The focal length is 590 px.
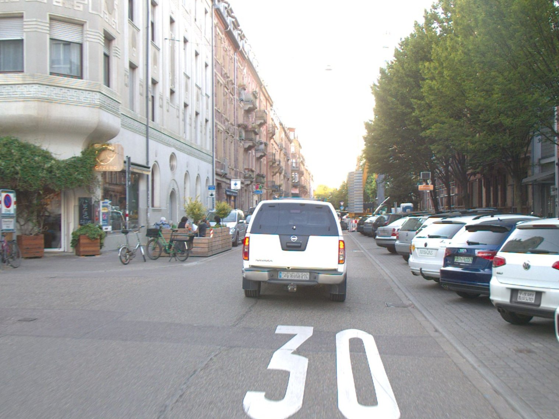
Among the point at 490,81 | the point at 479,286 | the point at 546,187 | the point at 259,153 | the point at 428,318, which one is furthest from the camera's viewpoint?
the point at 259,153

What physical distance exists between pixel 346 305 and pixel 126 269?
7.32 m

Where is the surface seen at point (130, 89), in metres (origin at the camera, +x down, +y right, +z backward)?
(-4.90, -6.38, -25.32)

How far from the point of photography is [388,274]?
15478 millimetres

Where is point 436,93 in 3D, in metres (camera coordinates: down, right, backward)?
(-4.75, 6.74, -25.83)

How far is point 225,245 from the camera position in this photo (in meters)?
23.6

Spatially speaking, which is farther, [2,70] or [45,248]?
[45,248]

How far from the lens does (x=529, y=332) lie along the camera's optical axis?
7.80m

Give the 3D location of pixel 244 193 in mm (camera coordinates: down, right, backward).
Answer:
(-1491, -3451, -59039)

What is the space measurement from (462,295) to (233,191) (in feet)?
128

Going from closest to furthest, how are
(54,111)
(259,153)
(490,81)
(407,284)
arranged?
(407,284) < (54,111) < (490,81) < (259,153)

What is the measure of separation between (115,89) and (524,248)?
16438mm

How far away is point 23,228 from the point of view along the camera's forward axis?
61.5ft

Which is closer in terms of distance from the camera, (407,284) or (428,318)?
(428,318)

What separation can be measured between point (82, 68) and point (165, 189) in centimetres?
1117

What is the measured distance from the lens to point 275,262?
9.75 metres

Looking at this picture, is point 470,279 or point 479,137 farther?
point 479,137

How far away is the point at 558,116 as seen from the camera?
21740 mm

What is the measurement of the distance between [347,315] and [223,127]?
37.6 metres

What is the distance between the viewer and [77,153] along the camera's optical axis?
762 inches

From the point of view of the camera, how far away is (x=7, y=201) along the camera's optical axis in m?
16.5

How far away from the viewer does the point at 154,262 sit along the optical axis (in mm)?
17463

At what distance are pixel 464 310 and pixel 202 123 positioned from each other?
30905 millimetres
